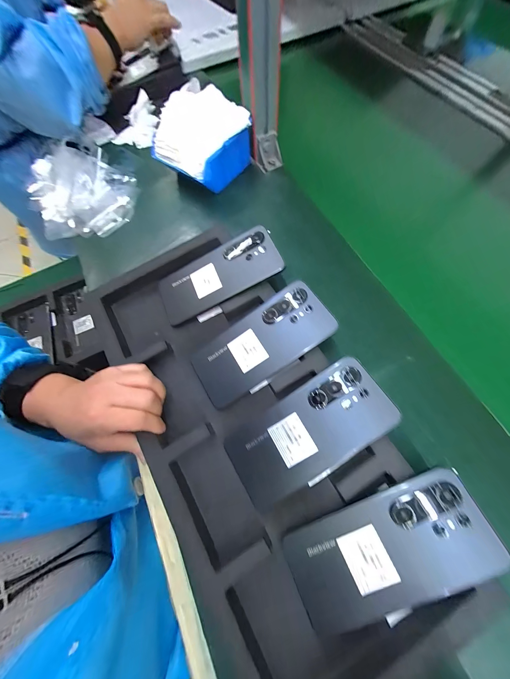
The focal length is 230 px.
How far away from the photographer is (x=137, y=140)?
48.6 centimetres

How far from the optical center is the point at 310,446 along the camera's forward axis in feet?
0.748

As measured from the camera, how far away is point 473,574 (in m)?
0.180

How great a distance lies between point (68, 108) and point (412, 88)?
107.6 centimetres

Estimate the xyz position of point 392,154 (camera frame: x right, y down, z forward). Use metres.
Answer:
(0.611, -0.824, 1.013)

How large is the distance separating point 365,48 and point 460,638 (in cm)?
123.5

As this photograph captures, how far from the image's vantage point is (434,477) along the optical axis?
20.1 centimetres

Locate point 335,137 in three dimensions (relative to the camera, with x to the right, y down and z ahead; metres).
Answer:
(0.337, -0.849, 0.959)

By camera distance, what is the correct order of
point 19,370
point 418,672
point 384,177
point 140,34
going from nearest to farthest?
point 418,672 < point 19,370 < point 140,34 < point 384,177

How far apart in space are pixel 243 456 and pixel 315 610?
0.447 feet

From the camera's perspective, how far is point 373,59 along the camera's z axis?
2.377ft

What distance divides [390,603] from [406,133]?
1399mm

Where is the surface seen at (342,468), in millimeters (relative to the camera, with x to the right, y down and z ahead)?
(89, 131, 232)

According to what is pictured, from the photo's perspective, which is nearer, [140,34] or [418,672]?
[418,672]

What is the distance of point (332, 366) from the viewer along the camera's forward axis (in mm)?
241

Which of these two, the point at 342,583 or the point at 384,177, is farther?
the point at 384,177

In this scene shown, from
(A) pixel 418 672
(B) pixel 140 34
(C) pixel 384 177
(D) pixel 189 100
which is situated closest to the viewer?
(A) pixel 418 672

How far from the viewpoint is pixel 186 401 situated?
273 millimetres

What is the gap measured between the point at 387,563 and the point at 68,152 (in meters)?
0.721

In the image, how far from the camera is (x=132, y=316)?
0.319 meters

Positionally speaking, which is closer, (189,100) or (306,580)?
(306,580)

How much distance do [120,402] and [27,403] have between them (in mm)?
103

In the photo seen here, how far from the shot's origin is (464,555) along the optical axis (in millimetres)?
184
